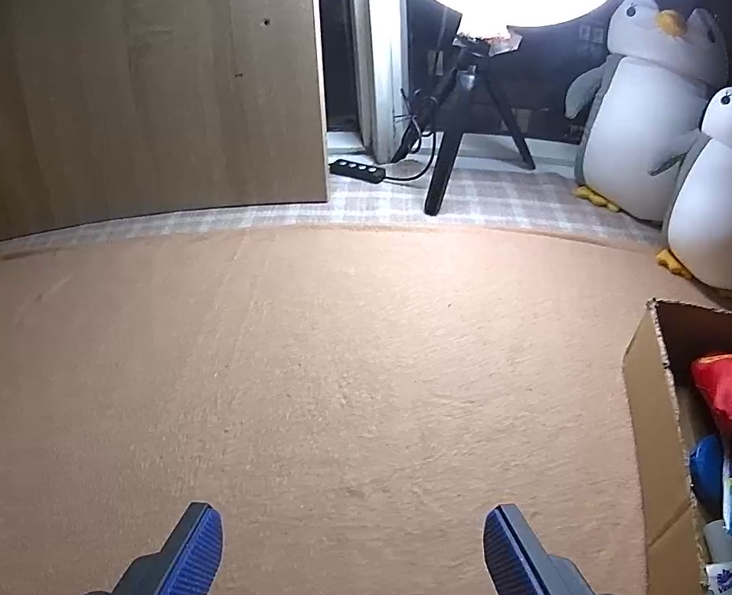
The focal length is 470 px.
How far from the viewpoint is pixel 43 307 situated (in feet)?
1.368

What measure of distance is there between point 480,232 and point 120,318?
1.151 feet

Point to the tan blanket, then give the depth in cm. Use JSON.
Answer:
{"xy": [348, 354], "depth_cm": 34.2}

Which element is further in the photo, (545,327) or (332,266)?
(332,266)

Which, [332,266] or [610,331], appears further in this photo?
[332,266]

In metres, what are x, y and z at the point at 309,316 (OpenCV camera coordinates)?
(-0.045, 0.015, 0.374)

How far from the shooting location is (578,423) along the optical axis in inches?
11.30

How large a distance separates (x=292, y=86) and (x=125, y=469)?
38.9 cm

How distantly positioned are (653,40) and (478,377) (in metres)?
0.412

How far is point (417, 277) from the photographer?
40.6cm

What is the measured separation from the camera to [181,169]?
506 millimetres

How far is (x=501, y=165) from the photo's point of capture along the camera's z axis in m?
0.583

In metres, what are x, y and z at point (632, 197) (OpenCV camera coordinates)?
(0.301, -0.127, 0.471)

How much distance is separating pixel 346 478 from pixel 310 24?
0.417m

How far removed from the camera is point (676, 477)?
0.646 ft

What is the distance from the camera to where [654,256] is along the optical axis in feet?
1.420

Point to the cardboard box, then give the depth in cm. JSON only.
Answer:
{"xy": [651, 407], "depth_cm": 25.1}

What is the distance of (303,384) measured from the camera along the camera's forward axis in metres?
0.322

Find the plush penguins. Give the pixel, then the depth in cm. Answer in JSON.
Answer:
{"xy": [722, 194], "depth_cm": 33.4}

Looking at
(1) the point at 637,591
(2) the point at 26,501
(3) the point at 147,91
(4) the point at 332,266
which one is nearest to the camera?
(1) the point at 637,591
